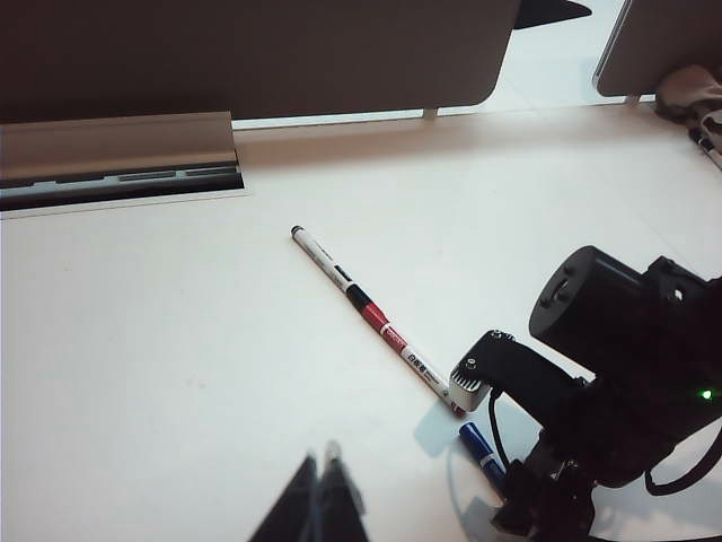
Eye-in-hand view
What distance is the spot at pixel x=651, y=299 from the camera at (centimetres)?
about 26.6 centimetres
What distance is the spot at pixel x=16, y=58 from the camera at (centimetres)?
about 59.3 centimetres
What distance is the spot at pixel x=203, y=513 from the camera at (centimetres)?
about 39.0 centimetres
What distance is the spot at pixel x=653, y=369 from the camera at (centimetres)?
about 27.1 centimetres
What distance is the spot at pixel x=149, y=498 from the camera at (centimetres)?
about 39.3 centimetres
